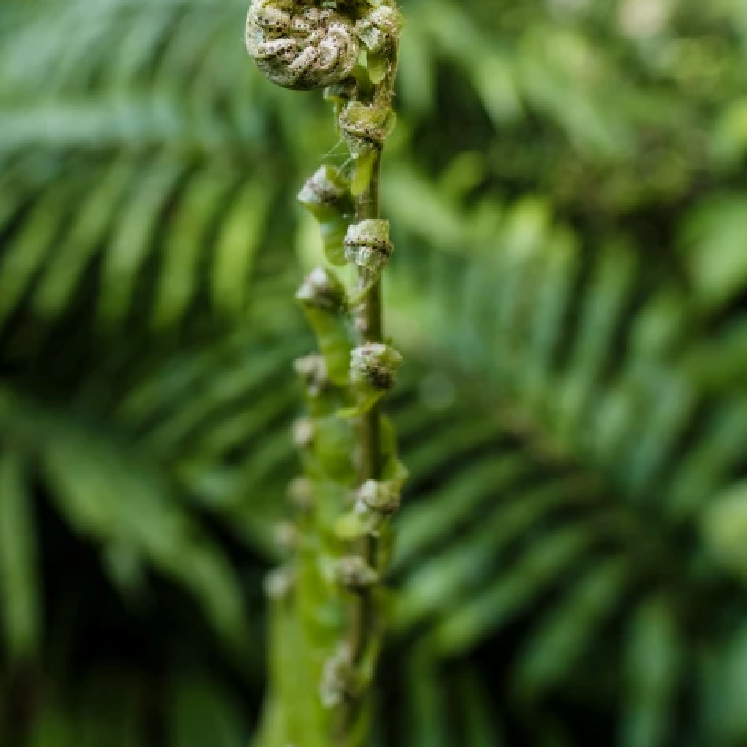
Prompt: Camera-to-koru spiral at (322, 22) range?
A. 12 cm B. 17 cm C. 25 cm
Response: C

